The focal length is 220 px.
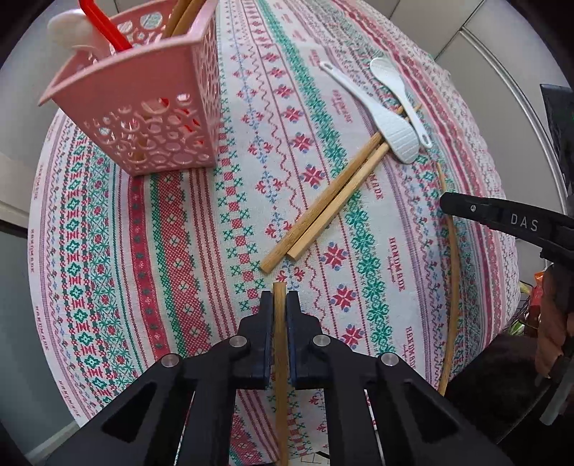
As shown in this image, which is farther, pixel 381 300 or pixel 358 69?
pixel 358 69

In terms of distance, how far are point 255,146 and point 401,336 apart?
0.181 metres

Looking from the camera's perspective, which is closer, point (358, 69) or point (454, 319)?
point (454, 319)

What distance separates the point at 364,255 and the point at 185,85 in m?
0.144

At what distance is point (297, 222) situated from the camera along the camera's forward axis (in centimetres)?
13.8

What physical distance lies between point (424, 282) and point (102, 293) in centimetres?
24.5

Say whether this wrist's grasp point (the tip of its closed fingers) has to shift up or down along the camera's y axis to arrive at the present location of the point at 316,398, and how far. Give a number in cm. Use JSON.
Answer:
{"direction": "down", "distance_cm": 7.3}

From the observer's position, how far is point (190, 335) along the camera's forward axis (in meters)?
0.120

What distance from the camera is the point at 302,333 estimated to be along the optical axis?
89mm

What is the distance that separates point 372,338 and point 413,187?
0.427ft

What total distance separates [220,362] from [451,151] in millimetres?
290

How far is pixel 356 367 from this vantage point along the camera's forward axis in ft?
0.211

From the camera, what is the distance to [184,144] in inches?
4.28

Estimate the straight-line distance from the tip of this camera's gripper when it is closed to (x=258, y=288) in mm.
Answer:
15

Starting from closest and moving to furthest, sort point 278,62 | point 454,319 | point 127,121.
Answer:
1. point 127,121
2. point 454,319
3. point 278,62

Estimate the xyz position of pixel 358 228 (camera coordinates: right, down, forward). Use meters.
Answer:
(0.055, -0.009, 0.148)

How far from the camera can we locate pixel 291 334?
88 mm

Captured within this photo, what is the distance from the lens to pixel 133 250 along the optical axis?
0.123 metres

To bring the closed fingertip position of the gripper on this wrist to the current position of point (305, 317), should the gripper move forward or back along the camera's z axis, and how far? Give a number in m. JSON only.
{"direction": "back", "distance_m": 0.031}

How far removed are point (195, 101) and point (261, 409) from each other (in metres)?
0.180

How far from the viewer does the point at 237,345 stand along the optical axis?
7.7 centimetres

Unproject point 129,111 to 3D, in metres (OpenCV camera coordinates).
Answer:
(-0.069, -0.059, 0.069)

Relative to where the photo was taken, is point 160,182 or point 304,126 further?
point 304,126

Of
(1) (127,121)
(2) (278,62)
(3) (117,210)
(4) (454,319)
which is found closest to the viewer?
(1) (127,121)

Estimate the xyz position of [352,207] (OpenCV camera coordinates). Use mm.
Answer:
(51, -24, 150)

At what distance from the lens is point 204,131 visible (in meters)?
0.101

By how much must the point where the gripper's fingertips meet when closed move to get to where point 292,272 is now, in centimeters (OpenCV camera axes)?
(0.8, -1.6, 0.6)
